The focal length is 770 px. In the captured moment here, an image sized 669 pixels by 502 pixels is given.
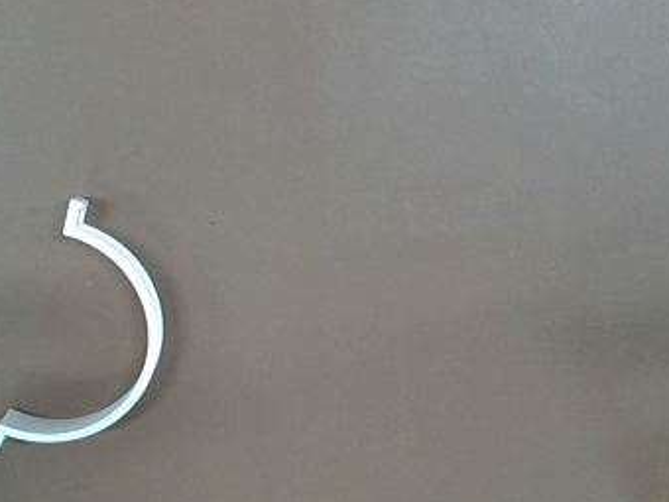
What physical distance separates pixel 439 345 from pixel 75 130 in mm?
303

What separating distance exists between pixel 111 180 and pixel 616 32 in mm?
369

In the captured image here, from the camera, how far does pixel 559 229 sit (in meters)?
0.56

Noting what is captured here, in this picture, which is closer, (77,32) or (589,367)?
(77,32)

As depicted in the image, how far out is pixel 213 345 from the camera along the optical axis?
55.2 centimetres

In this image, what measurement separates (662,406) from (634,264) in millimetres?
112

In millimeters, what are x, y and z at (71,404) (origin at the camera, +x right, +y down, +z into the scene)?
(-194, 113, 548)

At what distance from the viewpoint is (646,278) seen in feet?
1.89

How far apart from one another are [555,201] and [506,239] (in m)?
0.04

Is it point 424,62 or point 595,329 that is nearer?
point 424,62

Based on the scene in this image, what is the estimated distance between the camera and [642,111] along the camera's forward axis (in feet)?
1.82

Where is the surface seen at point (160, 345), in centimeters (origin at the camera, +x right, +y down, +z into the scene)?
(-12.4, 6.7, 53.5)

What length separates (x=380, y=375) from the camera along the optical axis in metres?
0.57

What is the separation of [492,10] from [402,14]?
0.06 m

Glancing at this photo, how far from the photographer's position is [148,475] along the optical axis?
563 mm

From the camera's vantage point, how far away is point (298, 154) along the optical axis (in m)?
0.54

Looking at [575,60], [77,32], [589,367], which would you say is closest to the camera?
[77,32]

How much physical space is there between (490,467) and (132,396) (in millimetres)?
273

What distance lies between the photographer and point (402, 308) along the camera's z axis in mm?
561

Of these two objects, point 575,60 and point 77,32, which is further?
point 575,60

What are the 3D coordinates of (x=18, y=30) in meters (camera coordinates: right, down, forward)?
(-0.217, -0.151, 0.507)

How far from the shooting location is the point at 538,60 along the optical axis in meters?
0.54

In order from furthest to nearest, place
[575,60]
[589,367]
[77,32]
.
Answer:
[589,367] > [575,60] > [77,32]
